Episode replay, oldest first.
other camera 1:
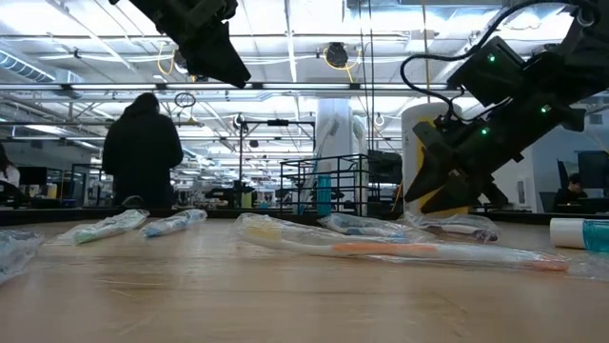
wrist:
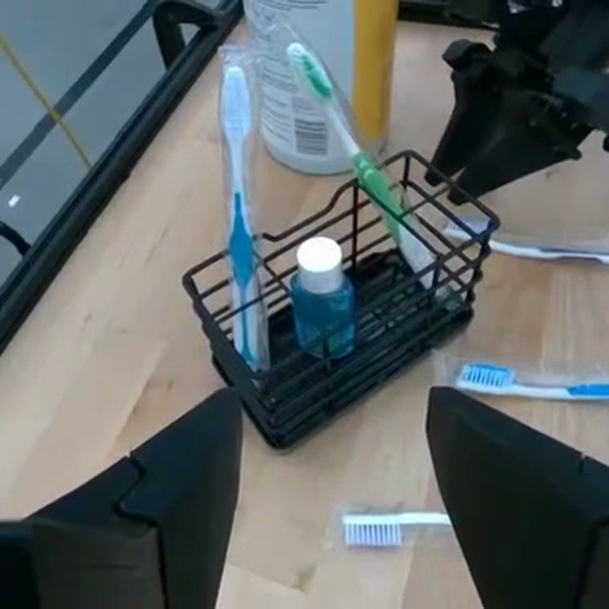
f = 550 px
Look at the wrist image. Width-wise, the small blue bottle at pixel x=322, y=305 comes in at 3 centimeters.
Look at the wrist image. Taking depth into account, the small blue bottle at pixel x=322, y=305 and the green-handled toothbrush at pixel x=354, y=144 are 9 centimeters apart.
